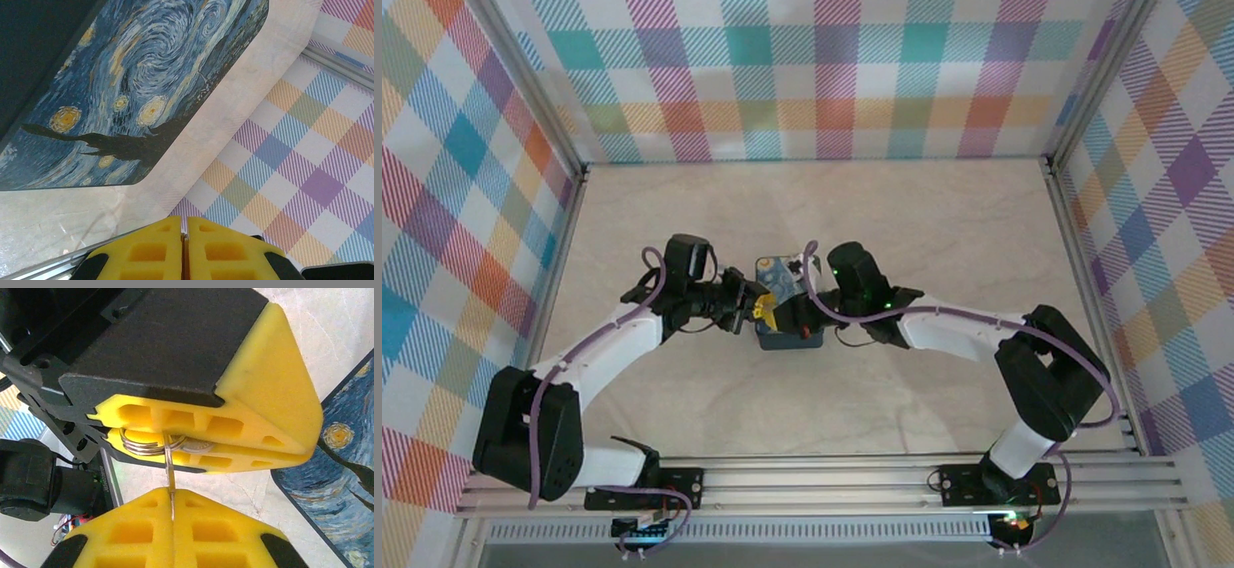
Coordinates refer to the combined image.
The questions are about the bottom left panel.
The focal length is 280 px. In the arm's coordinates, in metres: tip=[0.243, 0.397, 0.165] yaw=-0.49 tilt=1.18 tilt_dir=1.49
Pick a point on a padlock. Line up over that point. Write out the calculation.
Padlock: pixel (147, 441)
Going straight down, the gripper lands at: (278, 525)
Offset right in the picture: about 0.008 m (measured parallel to the ground, though from here the point appears left of the landing spot)
Offset up in the picture: about 0.015 m
Picture right, in the arm's axes = (cos(yaw), sin(yaw)) = (cos(-0.49), sin(-0.49)) = (0.882, -0.471)
Picture up, in the arm's axes = (-sin(yaw), cos(yaw)) = (0.471, 0.882)
Move = offset right * picture right + offset up * picture up = 0.008 * (0.882, -0.471) + 0.015 * (0.471, 0.882) = (0.014, 0.009) m
Target = tip + move = (0.243, 0.397) + (0.014, 0.009) = (0.257, 0.406) m
Distance to move = sqrt(0.014^2 + 0.009^2) = 0.017 m
Lined up to begin with (within 0.02 m)? 0.017 < 0.02, so yes
